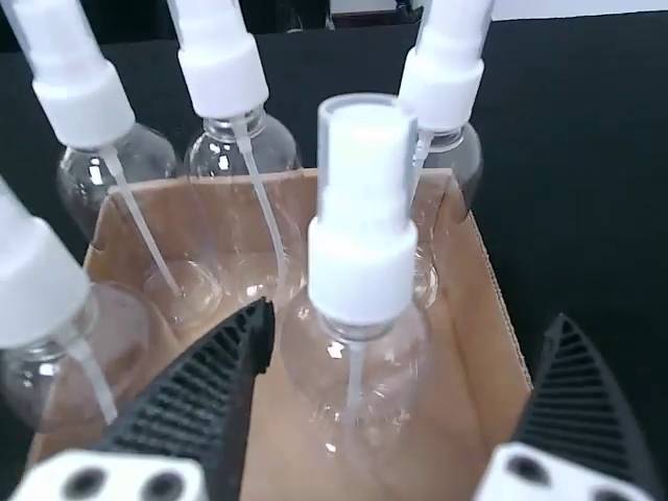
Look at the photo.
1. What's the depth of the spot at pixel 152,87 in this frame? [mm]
Roughly 346 millimetres.
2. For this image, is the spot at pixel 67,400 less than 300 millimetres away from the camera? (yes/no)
Yes
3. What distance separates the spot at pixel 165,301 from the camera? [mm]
The depth is 222 millimetres.
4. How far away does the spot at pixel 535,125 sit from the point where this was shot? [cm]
I'd estimate 29.6 centimetres.
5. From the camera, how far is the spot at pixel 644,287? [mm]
228 millimetres.
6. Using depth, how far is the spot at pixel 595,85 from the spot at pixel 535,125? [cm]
Approximately 6.0 centimetres.
